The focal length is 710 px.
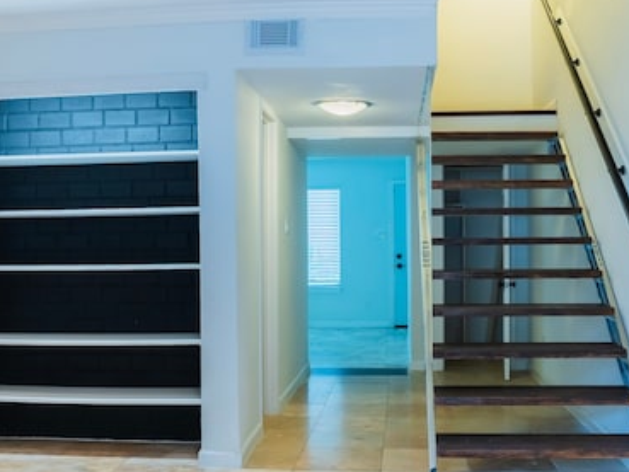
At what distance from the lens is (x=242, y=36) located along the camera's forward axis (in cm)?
371

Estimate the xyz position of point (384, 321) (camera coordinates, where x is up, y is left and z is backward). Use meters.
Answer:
(-1.19, -0.98, -9.98)

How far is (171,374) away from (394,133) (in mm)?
2427

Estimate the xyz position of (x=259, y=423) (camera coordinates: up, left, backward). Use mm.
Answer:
(-1133, 329, -4307)

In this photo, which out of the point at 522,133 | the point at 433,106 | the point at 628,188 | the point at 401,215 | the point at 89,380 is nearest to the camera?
the point at 628,188

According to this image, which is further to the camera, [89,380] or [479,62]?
[479,62]

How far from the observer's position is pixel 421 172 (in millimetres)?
4078

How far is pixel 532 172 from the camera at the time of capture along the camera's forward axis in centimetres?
611

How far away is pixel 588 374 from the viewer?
173 inches

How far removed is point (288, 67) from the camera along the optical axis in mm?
3710

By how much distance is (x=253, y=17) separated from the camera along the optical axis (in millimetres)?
3689

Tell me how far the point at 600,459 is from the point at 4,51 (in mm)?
3732

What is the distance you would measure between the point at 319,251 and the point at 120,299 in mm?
5860

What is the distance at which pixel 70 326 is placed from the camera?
439 cm

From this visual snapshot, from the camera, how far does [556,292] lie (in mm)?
5204

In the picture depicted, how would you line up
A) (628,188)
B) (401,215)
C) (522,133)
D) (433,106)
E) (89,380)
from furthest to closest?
(401,215)
(433,106)
(522,133)
(89,380)
(628,188)

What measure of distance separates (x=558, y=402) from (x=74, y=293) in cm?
286

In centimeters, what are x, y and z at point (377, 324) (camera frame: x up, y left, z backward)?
(-124, -88, -998)

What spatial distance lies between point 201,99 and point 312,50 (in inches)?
24.8

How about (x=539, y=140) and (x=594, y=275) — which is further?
(x=539, y=140)

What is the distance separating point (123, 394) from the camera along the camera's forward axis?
4.05 metres

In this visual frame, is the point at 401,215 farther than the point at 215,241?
Yes

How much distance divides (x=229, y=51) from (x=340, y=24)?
0.59 m
